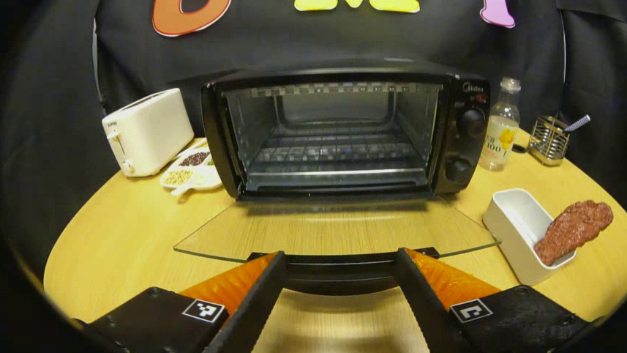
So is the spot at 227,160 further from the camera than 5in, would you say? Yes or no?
Yes.
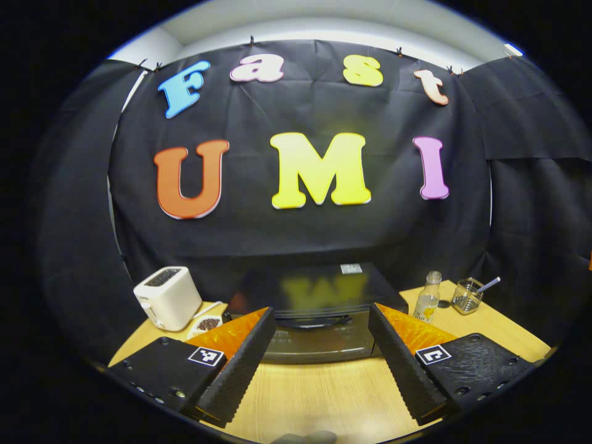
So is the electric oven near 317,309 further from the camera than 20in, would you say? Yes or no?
No.
